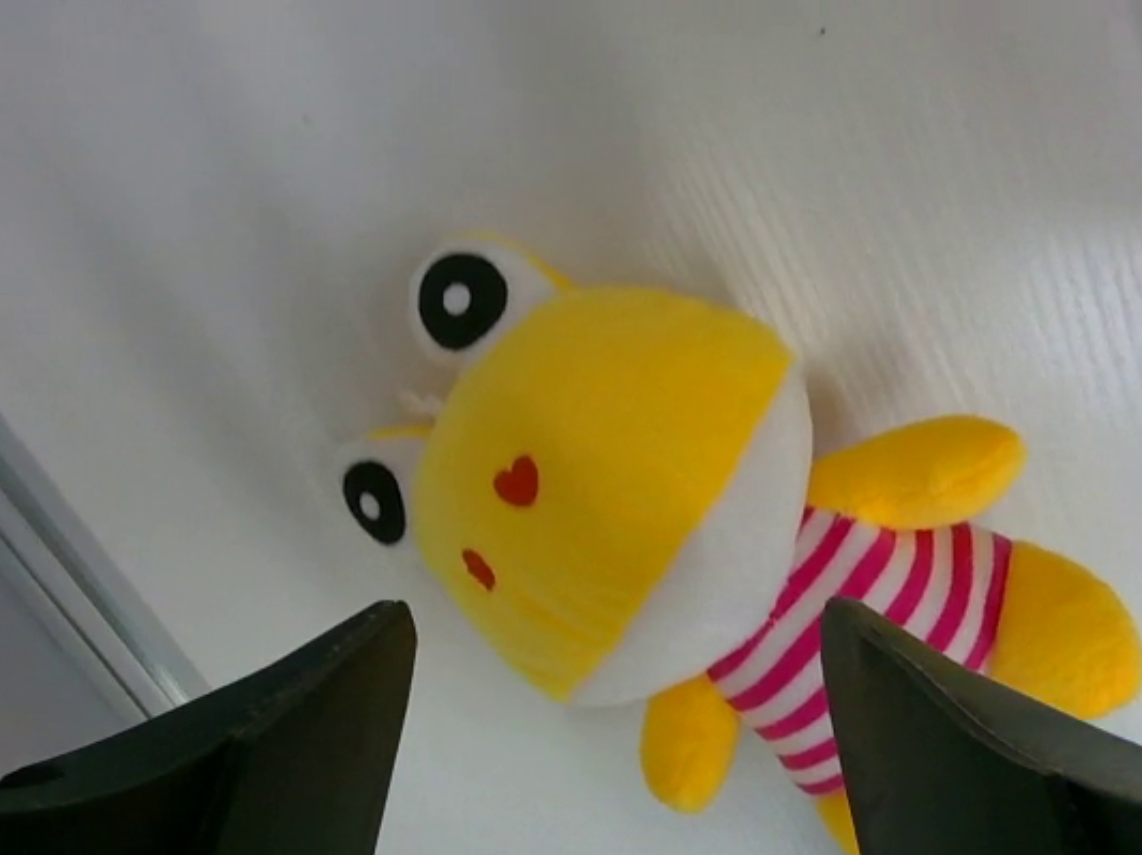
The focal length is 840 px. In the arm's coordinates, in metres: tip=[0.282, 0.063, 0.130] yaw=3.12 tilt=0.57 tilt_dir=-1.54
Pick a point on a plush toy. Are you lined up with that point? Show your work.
Plush toy: at (613, 493)
Spot straight below the gripper: (621, 562)
Gap right in the picture: about -0.001 m
Gap up in the picture: about 0.015 m
Picture right, in the arm's axes = (cos(yaw), sin(yaw)) = (cos(3.12), sin(3.12)) = (-1.000, 0.022)
Picture up, in the arm's axes = (-sin(yaw), cos(yaw)) = (-0.022, -1.000)
Move = gap right * picture right + gap up * picture up = -0.001 * (-1.000, 0.022) + 0.015 * (-0.022, -1.000) = (0.001, -0.015) m
New position = tip + move = (0.282, 0.063) + (0.001, -0.015) = (0.283, 0.048) m
Distance to move = sqrt(0.001^2 + (-0.015)^2) = 0.015 m
Lined up (within 0.02 m)? 0.015 < 0.02, so yes
